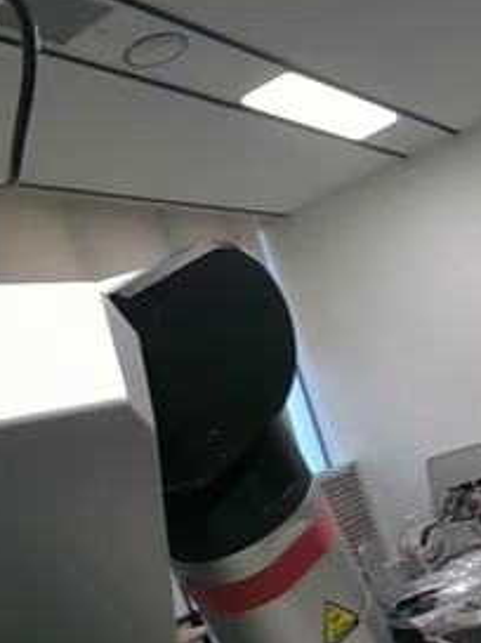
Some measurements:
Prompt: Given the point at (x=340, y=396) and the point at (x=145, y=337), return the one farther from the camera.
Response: Checking the point at (x=340, y=396) against the point at (x=145, y=337), the farther from the camera turns out to be the point at (x=340, y=396).

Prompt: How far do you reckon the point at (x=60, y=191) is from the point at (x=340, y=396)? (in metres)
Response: The distance from the point at (x=60, y=191) to the point at (x=340, y=396) is 2.26 m.

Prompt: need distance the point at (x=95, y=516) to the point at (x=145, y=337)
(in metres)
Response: distance from the point at (x=95, y=516) to the point at (x=145, y=337) is roughly 0.12 m

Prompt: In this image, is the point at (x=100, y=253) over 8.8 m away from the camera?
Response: No

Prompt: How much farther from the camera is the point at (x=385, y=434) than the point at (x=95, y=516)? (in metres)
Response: In this image, the point at (x=385, y=434) is behind the point at (x=95, y=516) by roughly 5.42 m.

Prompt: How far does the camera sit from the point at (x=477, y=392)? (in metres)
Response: In camera coordinates, the point at (x=477, y=392) has a depth of 5.38 m.

